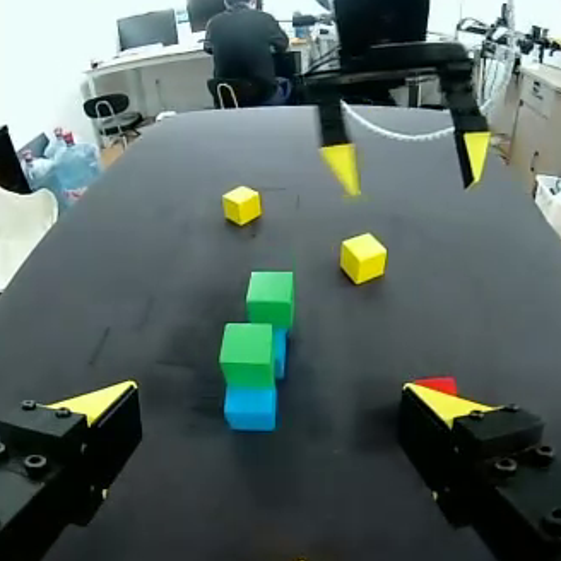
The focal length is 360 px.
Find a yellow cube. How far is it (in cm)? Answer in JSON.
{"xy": [363, 259], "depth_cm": 30.7}
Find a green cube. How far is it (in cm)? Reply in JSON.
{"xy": [245, 360], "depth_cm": 20.6}
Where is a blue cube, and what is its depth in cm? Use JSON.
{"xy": [248, 404], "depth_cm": 21.1}
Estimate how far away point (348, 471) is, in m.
0.20
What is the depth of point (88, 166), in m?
1.82
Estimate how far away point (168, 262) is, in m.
0.37
